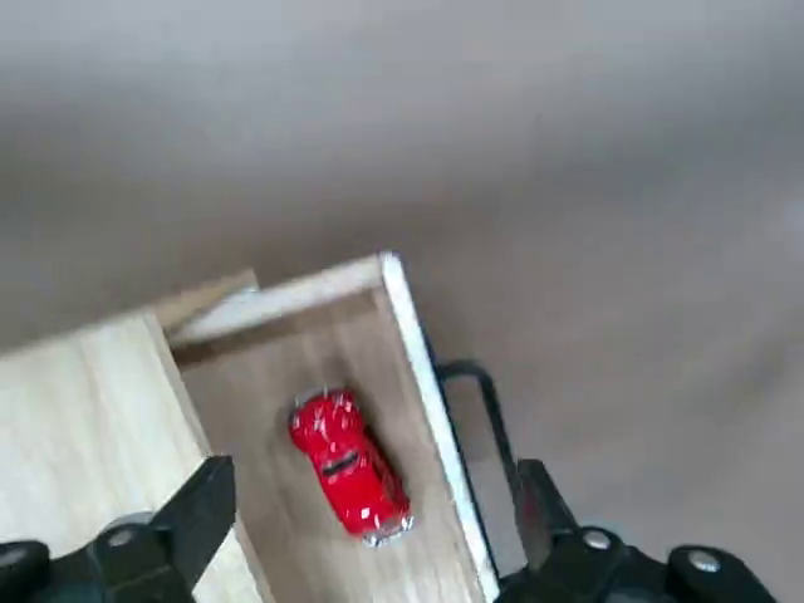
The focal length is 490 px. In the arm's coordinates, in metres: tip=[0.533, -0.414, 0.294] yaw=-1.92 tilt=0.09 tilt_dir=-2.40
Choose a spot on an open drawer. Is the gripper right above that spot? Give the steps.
Open drawer: pixel (415, 376)
Where the gripper would land: (374, 310)
Error right in the image ≈ 0.023 m
Error up in the image ≈ -0.014 m
Image right, in the arm's axes = (cos(yaw), sin(yaw)) = (cos(-1.92), sin(-1.92)) = (-0.342, -0.940)
Image up, in the arm's axes = (-sin(yaw), cos(yaw)) = (0.940, -0.342)
Move = error right * image right + error up * image up = 0.023 * (-0.342, -0.940) + (-0.014) * (0.940, -0.342) = (-0.021, -0.017) m
Goal = tip + move = (0.533, -0.414) + (-0.021, -0.017) = (0.512, -0.431) m
Length of the move = sqrt((-0.021)^2 + (-0.017)^2) = 0.027 m
Lined up (within 0.02 m)? 0.027 >= 0.02, so no
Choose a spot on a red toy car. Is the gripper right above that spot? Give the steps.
Red toy car: pixel (348, 465)
Where the gripper would land: (374, 310)
Error right in the image ≈ -0.019 m
Error up in the image ≈ -0.079 m
Image right, in the arm's axes = (cos(yaw), sin(yaw)) = (cos(-1.92), sin(-1.92)) = (-0.342, -0.940)
Image up, in the arm's axes = (-sin(yaw), cos(yaw)) = (0.940, -0.342)
Move = error right * image right + error up * image up = -0.019 * (-0.342, -0.940) + (-0.079) * (0.940, -0.342) = (-0.068, 0.045) m
Goal = tip + move = (0.533, -0.414) + (-0.068, 0.045) = (0.465, -0.369) m
Length of the move = sqrt((-0.068)^2 + 0.045^2) = 0.082 m
Lined up (within 0.02 m)? 0.082 >= 0.02, so no
